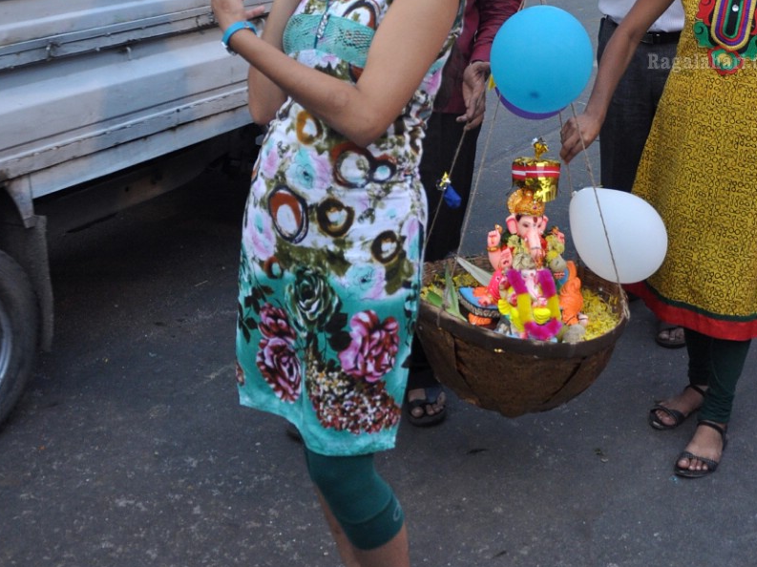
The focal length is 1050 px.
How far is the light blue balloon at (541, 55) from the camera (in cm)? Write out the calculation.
Endpoints: (541, 4), (541, 119)
Physical size ≈ 30.8 cm
Apparent size = 119 − 4 = 115 px
Depth = focal length × physical size ÷ apparent size = 1050 × 30.8 ÷ 115 = 281.2 cm
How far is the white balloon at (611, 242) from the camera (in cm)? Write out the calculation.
Endpoints: (571, 235), (667, 235)
Physical size ≈ 27.6 cm
Apparent size = 667 − 571 = 96 px
Depth = focal length × physical size ÷ apparent size = 1050 × 27.6 ÷ 96 = 301.9 cm
